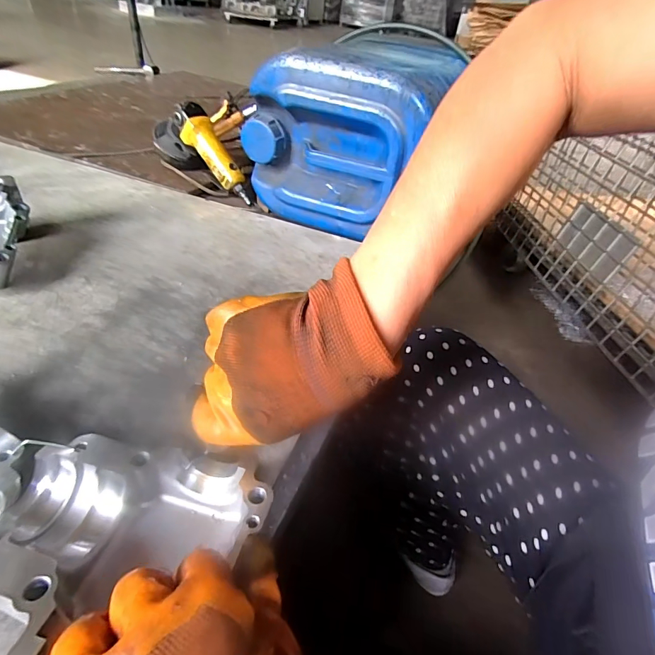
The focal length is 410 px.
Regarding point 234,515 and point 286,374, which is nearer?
point 286,374

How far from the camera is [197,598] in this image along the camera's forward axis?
0.562 ft

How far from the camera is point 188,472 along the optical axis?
0.28 m

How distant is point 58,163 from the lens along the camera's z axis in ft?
2.33

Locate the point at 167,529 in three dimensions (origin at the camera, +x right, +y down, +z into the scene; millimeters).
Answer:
(-104, 131, 264)

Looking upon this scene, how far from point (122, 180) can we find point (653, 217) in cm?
107.2

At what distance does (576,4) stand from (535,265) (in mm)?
1115

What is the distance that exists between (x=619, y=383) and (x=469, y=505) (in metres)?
0.83

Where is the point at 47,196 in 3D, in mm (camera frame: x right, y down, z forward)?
(-427, -200, 617)

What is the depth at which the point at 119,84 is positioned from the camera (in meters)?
1.18

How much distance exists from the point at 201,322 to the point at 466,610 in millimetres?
615

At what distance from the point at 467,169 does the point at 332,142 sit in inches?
16.43

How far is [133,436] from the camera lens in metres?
0.32

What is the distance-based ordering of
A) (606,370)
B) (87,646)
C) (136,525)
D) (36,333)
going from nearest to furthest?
(87,646)
(136,525)
(36,333)
(606,370)

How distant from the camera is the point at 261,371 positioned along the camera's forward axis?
236 mm

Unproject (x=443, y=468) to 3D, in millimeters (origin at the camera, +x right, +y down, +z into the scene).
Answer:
(133, 161, 462)

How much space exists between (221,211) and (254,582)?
551mm

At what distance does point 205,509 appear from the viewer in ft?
0.90

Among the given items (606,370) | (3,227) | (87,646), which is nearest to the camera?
(87,646)

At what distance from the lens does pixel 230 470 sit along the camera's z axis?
0.28 metres

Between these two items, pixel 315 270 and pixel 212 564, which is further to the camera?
pixel 315 270

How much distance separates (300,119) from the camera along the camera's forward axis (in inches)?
23.14

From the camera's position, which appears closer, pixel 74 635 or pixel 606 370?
pixel 74 635
